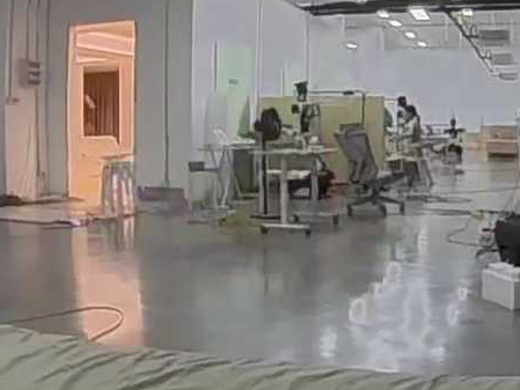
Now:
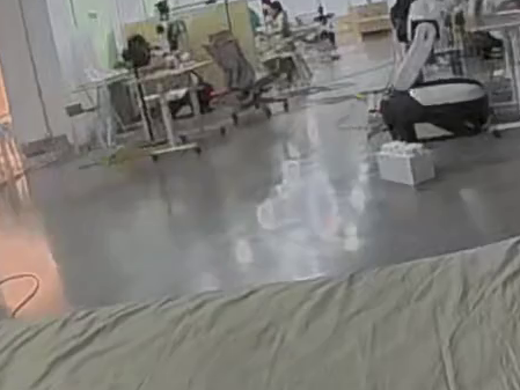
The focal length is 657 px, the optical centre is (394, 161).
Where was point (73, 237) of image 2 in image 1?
[165, 286]
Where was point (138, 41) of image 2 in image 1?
[271, 114]
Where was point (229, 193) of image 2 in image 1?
[328, 280]
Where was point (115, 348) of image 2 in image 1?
out of view
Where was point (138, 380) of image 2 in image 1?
out of view
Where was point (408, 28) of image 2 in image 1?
out of view
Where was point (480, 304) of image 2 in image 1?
out of view
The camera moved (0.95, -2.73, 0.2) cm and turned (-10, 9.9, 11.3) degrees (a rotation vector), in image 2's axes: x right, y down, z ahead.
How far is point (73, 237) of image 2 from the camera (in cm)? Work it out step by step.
Match in image 1: (165, 286)
Lens distortion: too large to triangulate
Estimated depth ≈ 373.8 cm
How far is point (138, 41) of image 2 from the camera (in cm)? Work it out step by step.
Match in image 1: (271, 114)
Lens distortion: too large to triangulate
Estimated depth ≈ 644.0 cm
